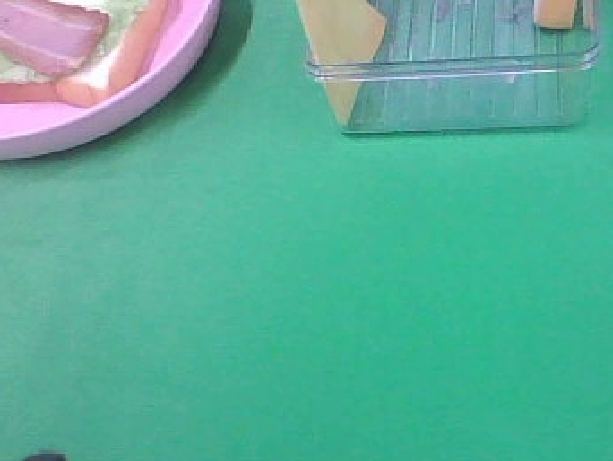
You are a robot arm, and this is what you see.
1. Please compare the surface at (97, 237) and the surface at (176, 27) and say which is nearer to the camera.
the surface at (97, 237)
2. Is the surface at (413, 366) less than 54 cm out from the lens?
yep
3. Depth of the surface at (405, 440) from the viewer? No need to be exact.
approx. 35 cm
4. Has the surface at (567, 164) got more than 20 cm of space between it and the camera?
yep
5. I want to know how far the surface at (176, 27) is from the surface at (208, 63). No need to be exact.
approx. 3 cm
6. Who is nearer to the camera, the surface at (511, 160) or the surface at (208, 63)?
the surface at (511, 160)
7. Give an estimate of the distance between the surface at (97, 237) and the surface at (511, 160). No need to be exact.
approx. 20 cm
